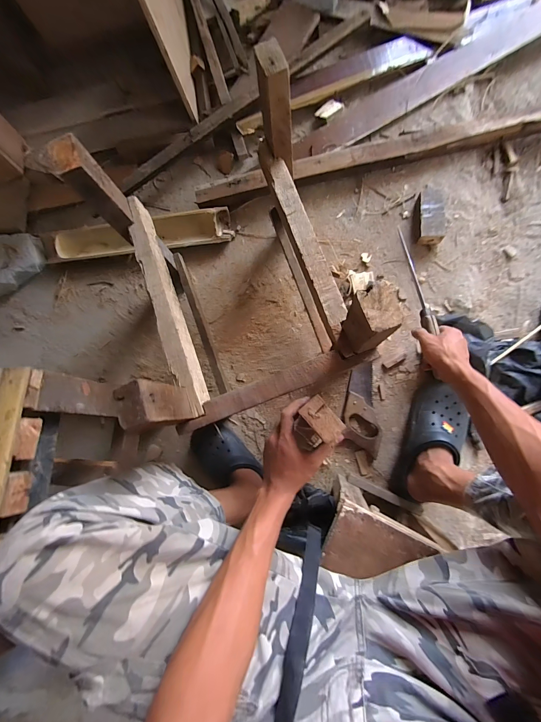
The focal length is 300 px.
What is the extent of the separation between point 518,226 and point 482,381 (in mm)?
619

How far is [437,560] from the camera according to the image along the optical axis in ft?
1.312

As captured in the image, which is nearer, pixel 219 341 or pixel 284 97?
pixel 284 97

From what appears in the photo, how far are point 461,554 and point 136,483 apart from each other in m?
0.476

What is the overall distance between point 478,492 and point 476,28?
120.3 centimetres

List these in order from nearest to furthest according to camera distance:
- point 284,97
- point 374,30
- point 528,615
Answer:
1. point 528,615
2. point 284,97
3. point 374,30

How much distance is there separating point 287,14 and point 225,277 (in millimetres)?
775

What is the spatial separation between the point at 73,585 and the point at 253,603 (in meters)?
0.192

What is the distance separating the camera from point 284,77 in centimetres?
41.9

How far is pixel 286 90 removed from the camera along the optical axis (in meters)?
0.433

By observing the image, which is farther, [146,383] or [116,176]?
[116,176]

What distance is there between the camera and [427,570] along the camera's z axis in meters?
0.397

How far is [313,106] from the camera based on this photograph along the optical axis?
86.4 cm

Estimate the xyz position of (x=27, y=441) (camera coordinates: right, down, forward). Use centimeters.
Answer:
(-35.2, 11.5, 43.3)

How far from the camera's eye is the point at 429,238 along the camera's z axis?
735 millimetres

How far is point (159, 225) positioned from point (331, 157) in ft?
1.671

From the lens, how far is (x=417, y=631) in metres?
0.354

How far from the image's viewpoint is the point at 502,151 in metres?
0.785

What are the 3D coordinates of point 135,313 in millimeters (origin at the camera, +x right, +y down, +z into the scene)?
(-397, -140, 869)

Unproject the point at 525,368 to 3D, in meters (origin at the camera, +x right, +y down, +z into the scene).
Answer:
(0.594, 0.016, 0.687)

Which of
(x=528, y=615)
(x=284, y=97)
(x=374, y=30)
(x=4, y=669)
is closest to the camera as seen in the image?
(x=528, y=615)

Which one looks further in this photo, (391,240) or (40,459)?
(391,240)

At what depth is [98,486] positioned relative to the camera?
0.437 metres
